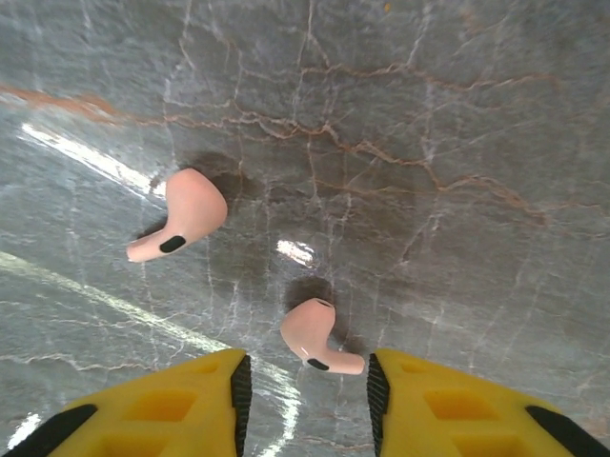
1. camera to the table located at (457, 114) distance pls
(in cm) A rough figure will do. Spell it out.
nine centimetres
2. What's the straight distance from the surface at (315, 47) over to the table located at (457, 114) in cm? A rough figure will do. Spell it out.
four centimetres
3. What is the direct line distance between the surface at (217, 73) and the surface at (103, 119) in cm? A rough figure will do. Spell it out.
three centimetres
4. Tell me how far into the scene the surface at (315, 47) sits, measured from the camera. (in cm) A rough figure will do. Spell it out.
eight centimetres
